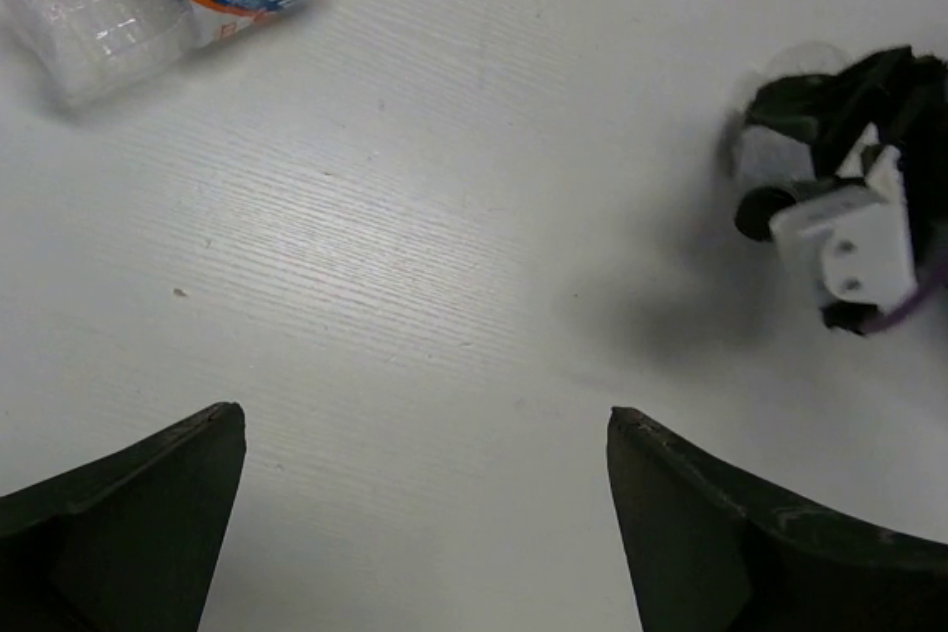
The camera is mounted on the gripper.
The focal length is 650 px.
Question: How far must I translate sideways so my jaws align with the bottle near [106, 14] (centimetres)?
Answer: 14.3 centimetres left.

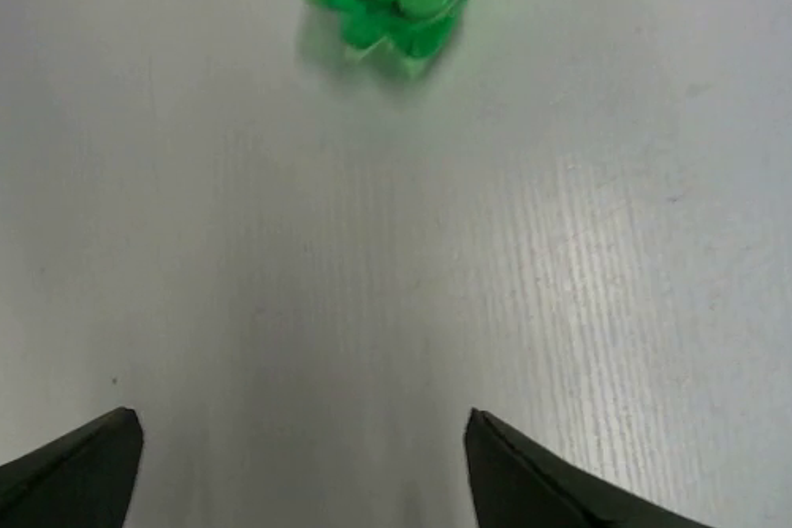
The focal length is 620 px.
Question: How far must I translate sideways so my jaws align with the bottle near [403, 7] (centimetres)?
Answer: 3.1 centimetres right.

